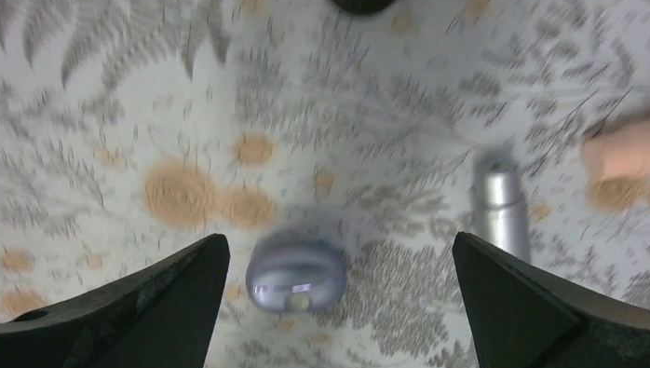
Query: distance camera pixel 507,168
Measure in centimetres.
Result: 22.6
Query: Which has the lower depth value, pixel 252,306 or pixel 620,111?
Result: pixel 620,111
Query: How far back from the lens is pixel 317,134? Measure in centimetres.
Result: 23.5
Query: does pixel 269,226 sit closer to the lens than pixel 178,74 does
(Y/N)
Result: N.
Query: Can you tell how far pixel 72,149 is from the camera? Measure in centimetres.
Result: 23.4
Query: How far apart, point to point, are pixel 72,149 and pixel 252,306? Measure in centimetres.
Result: 15.0
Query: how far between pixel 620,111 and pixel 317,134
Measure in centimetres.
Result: 18.3
